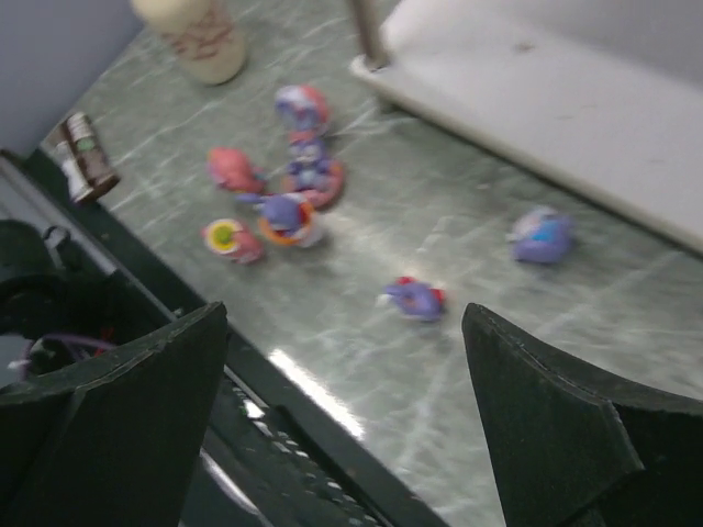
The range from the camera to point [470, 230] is 15.9 inches.
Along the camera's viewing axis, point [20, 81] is 21.4 inches out.
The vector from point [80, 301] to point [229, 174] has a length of 7.5 inches.
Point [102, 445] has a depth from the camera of 3.1 inches.
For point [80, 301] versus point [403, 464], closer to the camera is point [403, 464].
